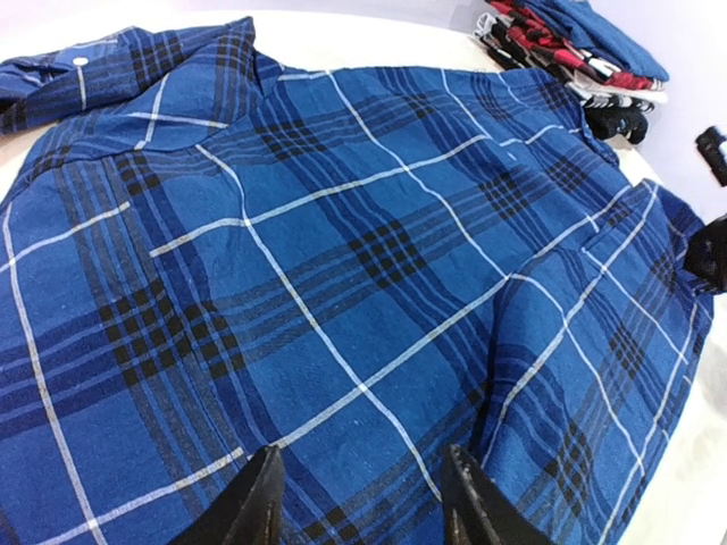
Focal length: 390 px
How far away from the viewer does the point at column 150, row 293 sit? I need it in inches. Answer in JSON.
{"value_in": 6}
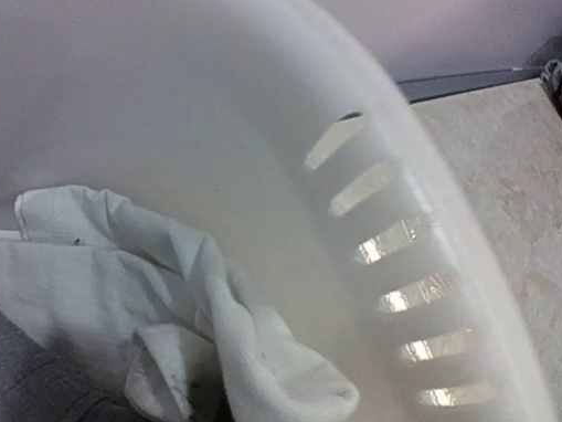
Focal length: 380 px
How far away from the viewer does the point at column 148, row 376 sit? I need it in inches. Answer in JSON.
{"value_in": 4}
